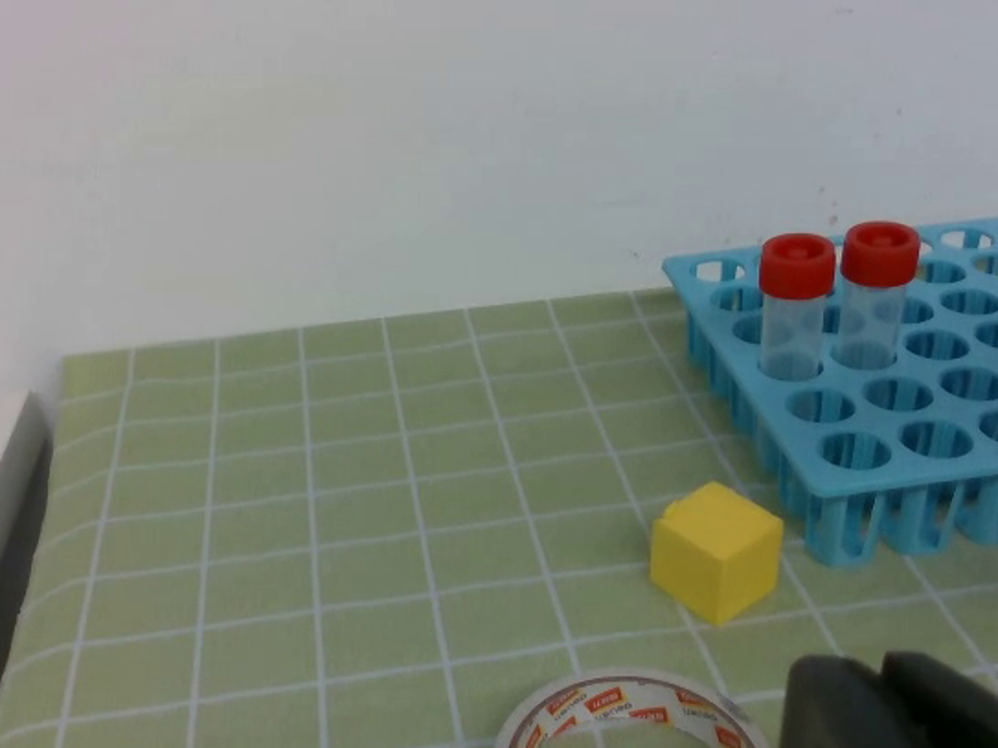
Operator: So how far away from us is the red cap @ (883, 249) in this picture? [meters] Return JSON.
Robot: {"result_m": 0.461}
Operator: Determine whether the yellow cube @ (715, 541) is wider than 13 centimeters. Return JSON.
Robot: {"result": false}
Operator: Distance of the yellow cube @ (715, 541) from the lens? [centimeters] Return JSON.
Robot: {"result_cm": 43.2}
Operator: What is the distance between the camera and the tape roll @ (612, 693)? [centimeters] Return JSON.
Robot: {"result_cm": 40.3}
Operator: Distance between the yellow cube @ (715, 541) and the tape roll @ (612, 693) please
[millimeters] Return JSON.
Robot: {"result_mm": 75}
